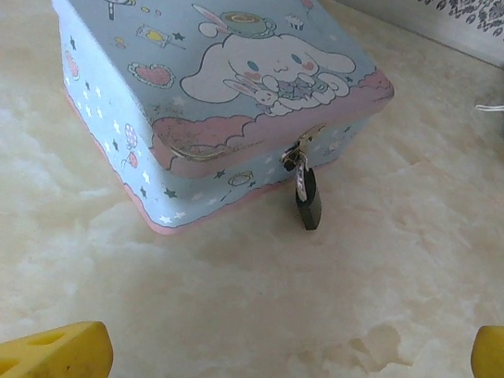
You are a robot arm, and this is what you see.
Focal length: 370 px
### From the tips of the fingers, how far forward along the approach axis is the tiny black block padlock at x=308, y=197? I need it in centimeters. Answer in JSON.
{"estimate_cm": 14.0}

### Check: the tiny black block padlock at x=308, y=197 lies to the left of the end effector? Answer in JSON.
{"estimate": false}

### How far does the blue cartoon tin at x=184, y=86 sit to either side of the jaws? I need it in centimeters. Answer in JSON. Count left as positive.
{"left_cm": 5.0}

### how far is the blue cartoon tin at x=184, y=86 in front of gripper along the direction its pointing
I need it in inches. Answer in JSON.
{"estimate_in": 4.2}

